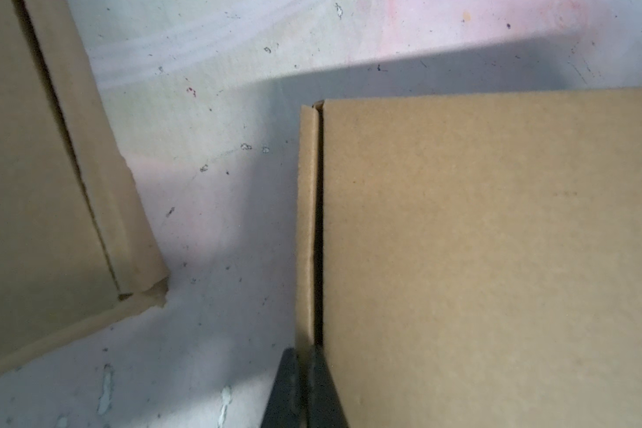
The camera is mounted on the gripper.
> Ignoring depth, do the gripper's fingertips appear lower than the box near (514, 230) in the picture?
Yes.
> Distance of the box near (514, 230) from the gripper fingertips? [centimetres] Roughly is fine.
8 centimetres.
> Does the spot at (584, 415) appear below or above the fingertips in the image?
Below.
